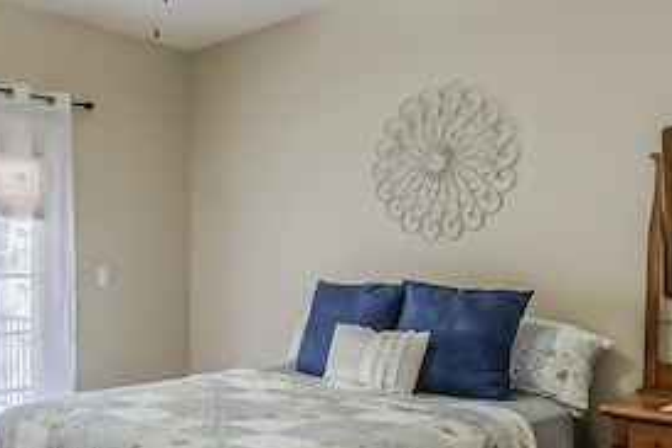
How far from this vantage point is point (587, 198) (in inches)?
130

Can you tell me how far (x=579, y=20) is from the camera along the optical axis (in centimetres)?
338

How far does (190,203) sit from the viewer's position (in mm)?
4769

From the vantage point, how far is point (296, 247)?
166 inches

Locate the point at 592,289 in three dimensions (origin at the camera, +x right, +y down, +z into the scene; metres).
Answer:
(1.05, 0.29, 3.25)

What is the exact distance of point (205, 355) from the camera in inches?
182

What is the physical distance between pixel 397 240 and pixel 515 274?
642 millimetres

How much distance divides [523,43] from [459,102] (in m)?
0.37

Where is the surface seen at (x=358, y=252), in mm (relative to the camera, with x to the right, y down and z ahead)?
(96, 164, 3961)

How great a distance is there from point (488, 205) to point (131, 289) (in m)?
2.19

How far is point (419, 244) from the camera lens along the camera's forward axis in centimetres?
375

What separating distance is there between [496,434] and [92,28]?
3278 mm

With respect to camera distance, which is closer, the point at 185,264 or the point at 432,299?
the point at 432,299

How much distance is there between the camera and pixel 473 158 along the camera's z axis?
3609 mm

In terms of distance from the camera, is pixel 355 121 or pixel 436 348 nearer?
pixel 436 348

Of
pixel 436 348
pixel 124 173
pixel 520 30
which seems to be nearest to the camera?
pixel 436 348

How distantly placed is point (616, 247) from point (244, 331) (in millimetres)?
2191

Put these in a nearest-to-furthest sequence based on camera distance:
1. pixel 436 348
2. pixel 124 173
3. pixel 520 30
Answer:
pixel 436 348
pixel 520 30
pixel 124 173

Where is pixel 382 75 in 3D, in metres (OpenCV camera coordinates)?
(0.21, -0.77, 3.94)

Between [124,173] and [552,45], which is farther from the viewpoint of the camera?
[124,173]

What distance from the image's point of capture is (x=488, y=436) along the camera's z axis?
2367 mm

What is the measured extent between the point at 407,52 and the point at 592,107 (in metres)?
0.97

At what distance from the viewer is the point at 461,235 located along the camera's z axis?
11.9ft
